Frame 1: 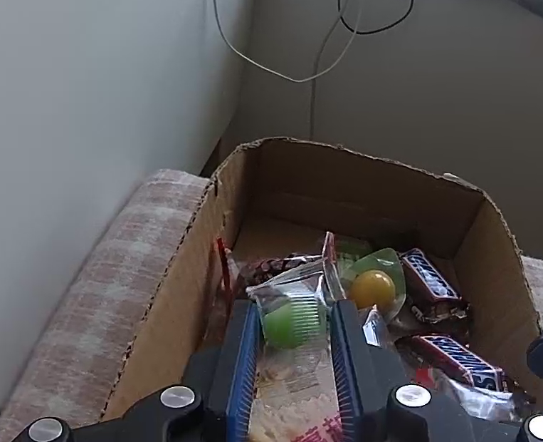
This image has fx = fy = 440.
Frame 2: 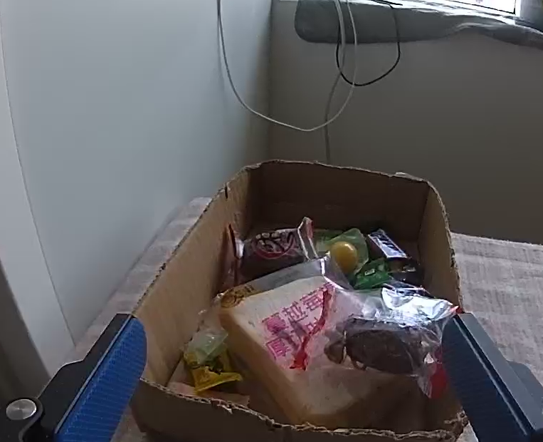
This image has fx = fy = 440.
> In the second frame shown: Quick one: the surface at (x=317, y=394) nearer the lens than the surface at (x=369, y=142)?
Yep.
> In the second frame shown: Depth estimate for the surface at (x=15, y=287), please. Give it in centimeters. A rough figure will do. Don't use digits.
Twenty-two centimetres.
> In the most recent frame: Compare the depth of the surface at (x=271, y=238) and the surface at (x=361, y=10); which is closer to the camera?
The surface at (x=271, y=238).
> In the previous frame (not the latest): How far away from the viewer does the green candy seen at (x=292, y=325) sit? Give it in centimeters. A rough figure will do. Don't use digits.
Twelve centimetres.
